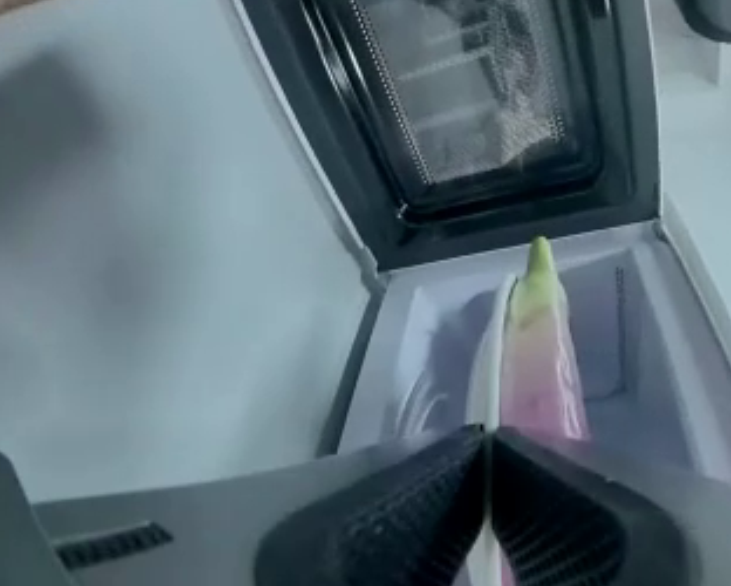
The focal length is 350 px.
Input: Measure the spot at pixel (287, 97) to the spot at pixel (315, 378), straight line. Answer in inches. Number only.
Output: 7.9
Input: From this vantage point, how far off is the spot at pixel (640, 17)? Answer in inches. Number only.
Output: 4.7
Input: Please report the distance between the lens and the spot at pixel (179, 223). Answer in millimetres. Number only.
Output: 193
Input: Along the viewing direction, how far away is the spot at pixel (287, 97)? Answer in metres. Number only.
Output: 0.243
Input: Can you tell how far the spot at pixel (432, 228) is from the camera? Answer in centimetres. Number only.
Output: 27.4
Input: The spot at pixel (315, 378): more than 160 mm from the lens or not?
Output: Yes.
